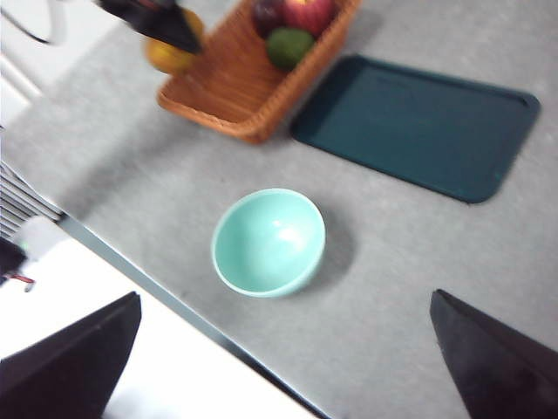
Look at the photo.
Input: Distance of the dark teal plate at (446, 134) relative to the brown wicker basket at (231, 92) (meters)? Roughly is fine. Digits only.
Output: 0.32
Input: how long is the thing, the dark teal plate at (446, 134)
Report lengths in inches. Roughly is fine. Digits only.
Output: 10
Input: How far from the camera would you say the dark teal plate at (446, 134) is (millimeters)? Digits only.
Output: 465
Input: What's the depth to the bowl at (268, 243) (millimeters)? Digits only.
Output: 453
